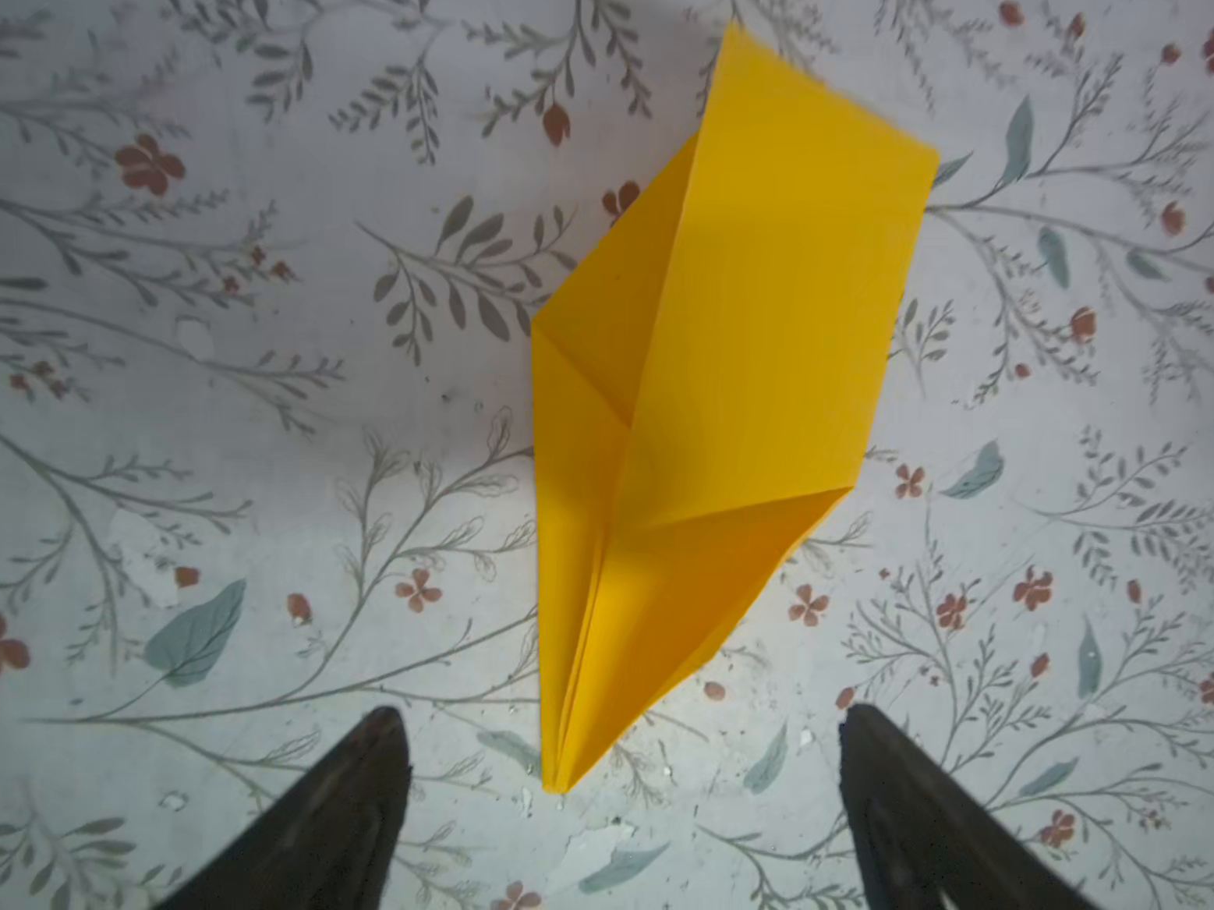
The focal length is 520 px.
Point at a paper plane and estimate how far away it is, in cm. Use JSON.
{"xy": [703, 362], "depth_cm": 12.2}
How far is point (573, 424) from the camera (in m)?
0.147
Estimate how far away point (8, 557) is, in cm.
13.7
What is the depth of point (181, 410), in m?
0.142
